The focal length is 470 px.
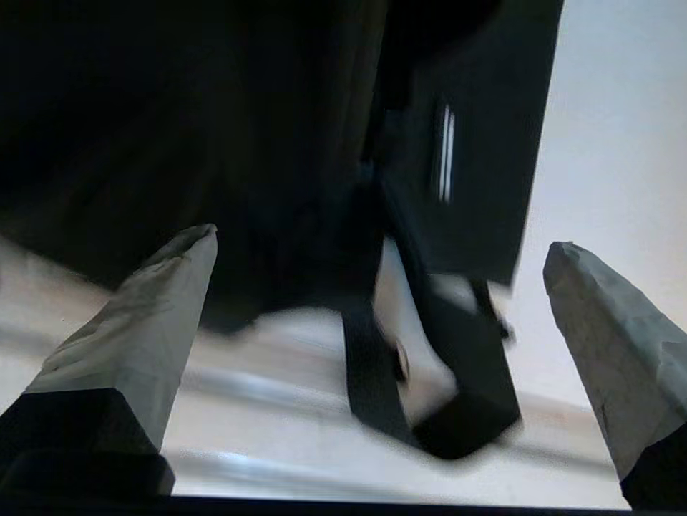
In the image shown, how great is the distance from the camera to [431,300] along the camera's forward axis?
0.881 ft

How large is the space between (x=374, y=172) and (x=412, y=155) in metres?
0.028

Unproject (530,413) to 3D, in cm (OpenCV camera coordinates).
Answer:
(12.3, 10.2, 30.2)

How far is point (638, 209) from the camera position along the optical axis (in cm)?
34.2

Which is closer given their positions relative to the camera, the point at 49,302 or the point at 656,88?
the point at 49,302

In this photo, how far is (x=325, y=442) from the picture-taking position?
0.265 metres

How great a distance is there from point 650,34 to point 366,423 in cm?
37.1

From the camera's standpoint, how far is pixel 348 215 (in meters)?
0.256

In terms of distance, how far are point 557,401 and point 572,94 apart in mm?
217

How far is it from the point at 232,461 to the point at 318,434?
4.9 cm

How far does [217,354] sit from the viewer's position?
253 millimetres

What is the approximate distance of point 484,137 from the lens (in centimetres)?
29.7

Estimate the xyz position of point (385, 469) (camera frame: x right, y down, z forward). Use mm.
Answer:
(25, 126, 273)

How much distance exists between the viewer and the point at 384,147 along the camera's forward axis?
26.9cm

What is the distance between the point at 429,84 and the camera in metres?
0.282

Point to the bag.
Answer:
[167, 143]

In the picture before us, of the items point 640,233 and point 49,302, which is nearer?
point 49,302
